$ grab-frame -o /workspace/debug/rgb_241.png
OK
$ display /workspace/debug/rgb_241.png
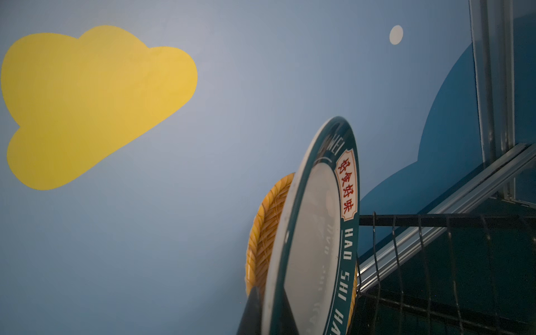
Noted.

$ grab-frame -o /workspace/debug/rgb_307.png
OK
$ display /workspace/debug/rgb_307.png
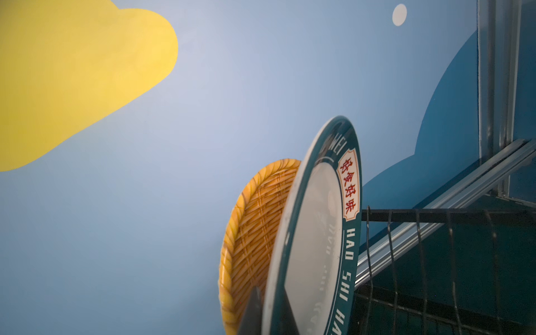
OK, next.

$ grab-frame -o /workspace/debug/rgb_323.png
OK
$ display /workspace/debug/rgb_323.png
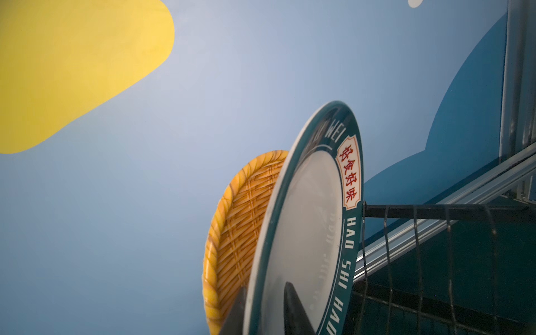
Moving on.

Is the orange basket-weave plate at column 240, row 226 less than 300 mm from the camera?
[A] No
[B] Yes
B
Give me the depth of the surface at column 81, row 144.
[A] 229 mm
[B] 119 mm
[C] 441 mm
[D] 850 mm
A
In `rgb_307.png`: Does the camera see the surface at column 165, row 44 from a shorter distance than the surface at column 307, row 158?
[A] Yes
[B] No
B
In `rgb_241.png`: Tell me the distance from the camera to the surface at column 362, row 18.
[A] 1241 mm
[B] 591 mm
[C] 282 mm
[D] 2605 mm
C
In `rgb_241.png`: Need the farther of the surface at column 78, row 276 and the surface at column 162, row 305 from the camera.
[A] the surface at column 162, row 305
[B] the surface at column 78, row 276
A
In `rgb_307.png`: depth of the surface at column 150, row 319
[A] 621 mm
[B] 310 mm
B
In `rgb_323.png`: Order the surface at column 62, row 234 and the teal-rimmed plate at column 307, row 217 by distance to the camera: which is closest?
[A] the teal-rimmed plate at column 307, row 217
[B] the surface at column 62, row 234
A
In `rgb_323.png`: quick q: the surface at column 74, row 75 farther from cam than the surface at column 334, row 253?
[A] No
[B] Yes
B
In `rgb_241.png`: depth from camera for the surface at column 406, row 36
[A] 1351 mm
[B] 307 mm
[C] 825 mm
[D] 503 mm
B
